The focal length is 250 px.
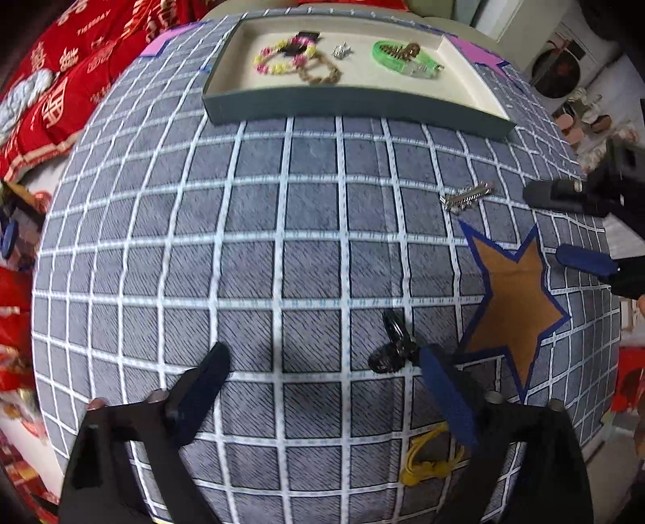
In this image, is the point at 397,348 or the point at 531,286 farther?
the point at 531,286

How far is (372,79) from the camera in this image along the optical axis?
0.18m

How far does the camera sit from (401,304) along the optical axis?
0.14 meters

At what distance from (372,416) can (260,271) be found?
4.17 inches

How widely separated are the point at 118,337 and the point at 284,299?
12.2 cm

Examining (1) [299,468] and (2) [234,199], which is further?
(2) [234,199]

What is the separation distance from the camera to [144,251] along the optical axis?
0.444 ft

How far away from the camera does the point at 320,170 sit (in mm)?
156

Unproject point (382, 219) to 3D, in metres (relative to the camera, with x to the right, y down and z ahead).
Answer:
(0.036, -0.036, 0.152)

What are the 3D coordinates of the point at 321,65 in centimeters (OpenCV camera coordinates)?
(-0.4, -21.0, 18.3)

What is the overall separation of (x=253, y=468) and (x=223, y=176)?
0.19m

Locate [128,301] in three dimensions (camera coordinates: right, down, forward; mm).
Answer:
(-131, 17, 127)

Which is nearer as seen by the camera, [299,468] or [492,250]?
[299,468]

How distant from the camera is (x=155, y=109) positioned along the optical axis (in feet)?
0.54

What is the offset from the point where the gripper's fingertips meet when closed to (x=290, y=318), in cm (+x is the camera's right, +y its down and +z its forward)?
(-1.9, -1.2, 0.4)

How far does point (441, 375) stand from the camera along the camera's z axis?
0.08 meters

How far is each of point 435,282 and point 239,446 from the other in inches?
6.18

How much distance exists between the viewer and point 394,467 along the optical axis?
0.12 m

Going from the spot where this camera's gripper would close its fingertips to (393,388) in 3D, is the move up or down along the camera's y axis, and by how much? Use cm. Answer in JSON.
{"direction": "down", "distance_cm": 3.0}

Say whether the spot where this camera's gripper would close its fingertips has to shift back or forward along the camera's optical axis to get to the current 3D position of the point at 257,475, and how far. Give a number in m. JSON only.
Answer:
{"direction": "back", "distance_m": 0.019}

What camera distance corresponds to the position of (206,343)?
0.418 ft

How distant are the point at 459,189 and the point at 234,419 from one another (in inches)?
8.70

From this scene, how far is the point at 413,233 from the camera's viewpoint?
15.2 centimetres

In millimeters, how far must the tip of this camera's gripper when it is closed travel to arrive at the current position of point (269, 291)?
41

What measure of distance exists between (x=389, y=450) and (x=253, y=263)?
140mm
